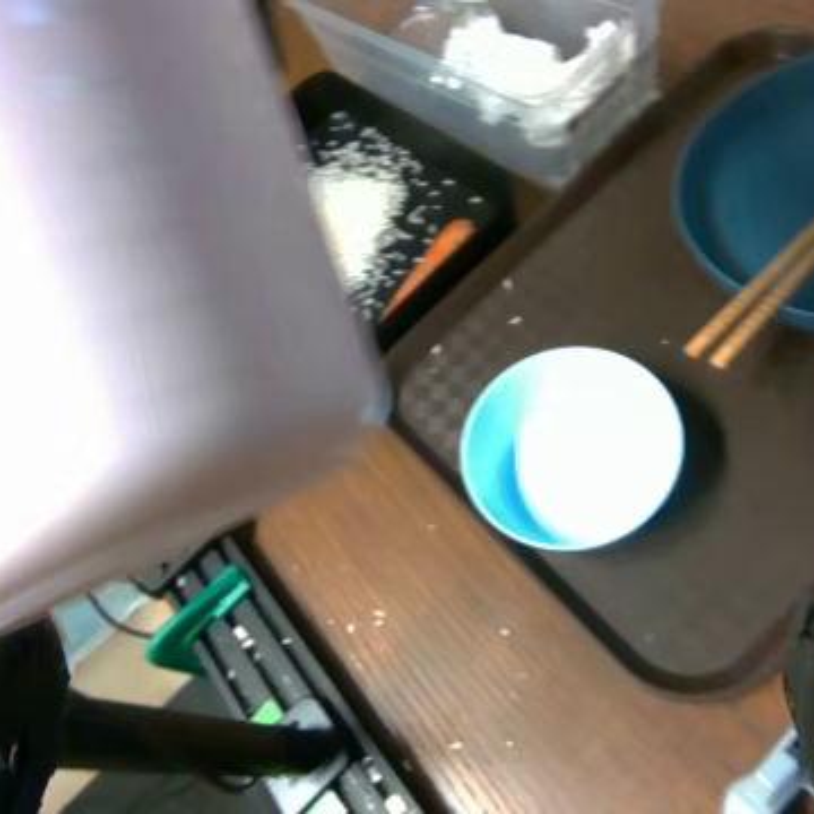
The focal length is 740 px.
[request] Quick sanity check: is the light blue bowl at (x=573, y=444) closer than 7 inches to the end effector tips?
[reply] No
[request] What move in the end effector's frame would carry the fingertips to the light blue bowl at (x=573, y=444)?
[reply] Right: 3.9 inches, down: 5.4 inches, forward: 12.9 inches
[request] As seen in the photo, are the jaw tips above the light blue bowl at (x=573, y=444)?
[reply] No
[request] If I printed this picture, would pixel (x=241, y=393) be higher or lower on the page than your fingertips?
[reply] Higher
